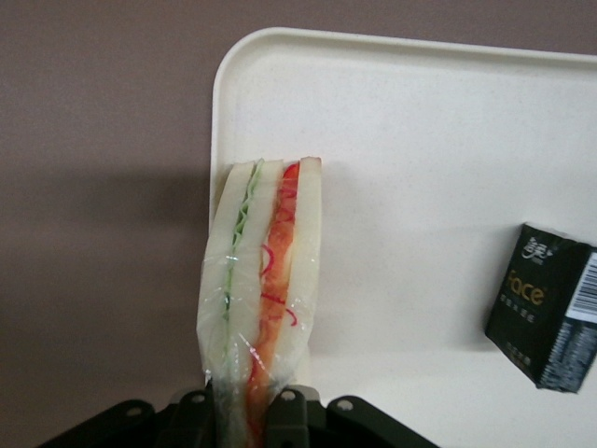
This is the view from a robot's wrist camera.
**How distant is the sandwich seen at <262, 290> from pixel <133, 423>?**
around 58 millimeters

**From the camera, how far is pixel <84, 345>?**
around 228 millimeters

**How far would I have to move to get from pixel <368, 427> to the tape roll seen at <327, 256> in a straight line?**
not found

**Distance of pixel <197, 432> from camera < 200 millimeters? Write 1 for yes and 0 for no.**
1

